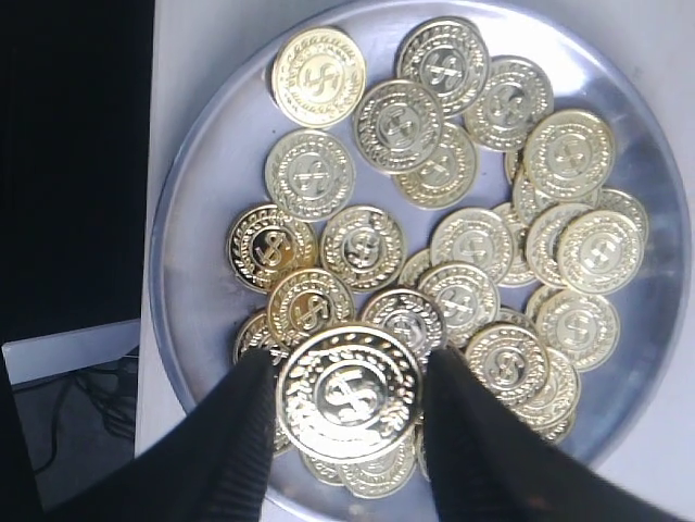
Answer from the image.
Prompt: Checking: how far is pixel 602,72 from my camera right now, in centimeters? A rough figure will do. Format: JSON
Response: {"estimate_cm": 20}

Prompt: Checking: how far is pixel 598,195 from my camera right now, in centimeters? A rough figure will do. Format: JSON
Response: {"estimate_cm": 21}

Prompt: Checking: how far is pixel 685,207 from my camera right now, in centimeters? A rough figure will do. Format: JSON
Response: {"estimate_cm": 20}

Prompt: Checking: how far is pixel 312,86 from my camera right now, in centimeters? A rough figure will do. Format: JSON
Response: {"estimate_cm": 19}

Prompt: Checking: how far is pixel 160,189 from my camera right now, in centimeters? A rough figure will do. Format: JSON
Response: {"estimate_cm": 19}

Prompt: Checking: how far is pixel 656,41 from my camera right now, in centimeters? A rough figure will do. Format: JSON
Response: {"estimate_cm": 21}

